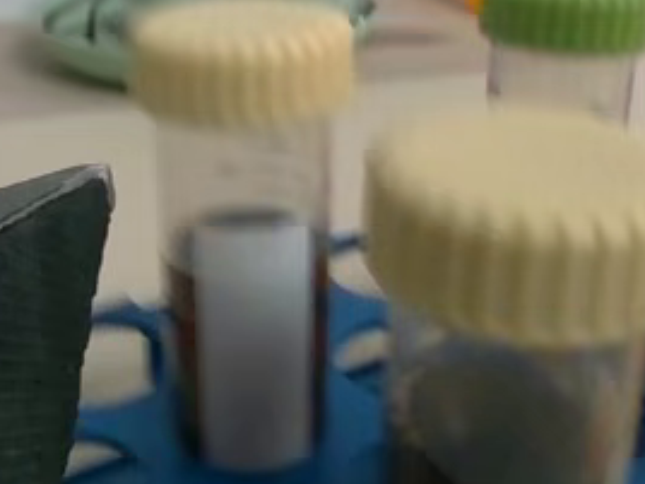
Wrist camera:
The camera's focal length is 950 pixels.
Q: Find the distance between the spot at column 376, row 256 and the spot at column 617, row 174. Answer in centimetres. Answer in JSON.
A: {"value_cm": 2.8}
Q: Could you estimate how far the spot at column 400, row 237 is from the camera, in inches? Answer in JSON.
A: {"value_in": 3.9}
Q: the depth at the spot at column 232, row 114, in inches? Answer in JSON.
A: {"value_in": 5.6}
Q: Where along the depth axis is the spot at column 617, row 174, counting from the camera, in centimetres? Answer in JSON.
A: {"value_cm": 10.2}
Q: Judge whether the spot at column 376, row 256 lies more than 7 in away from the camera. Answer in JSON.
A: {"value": false}
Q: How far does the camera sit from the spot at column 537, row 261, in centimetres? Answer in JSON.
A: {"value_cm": 9.2}
